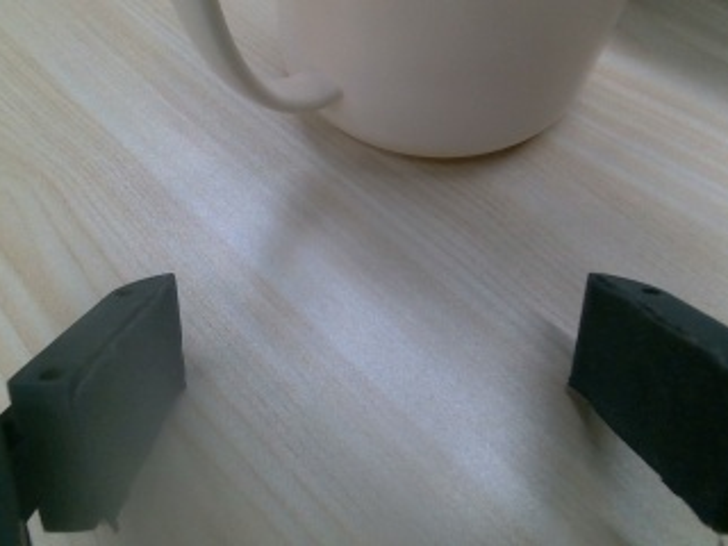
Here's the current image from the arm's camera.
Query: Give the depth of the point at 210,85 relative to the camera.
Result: Estimated at 0.142 m.
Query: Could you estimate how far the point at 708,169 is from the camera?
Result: Estimated at 0.133 m.
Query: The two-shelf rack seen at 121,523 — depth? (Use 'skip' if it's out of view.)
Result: skip
